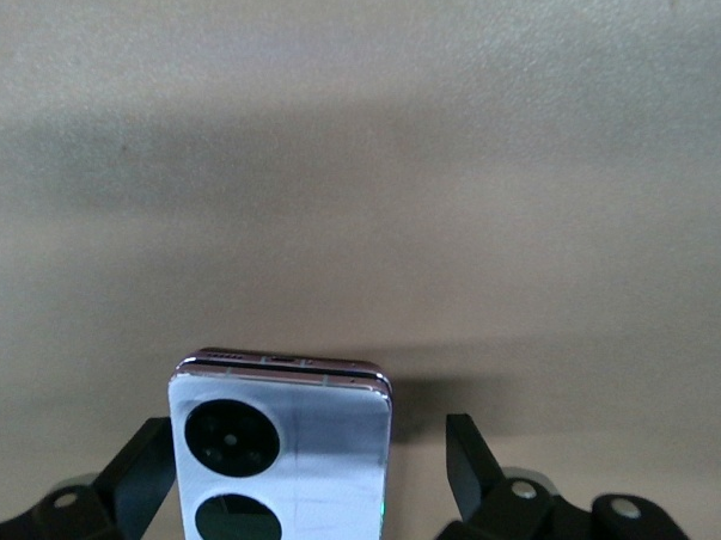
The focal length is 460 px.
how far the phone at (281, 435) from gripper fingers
About 0.02 metres.
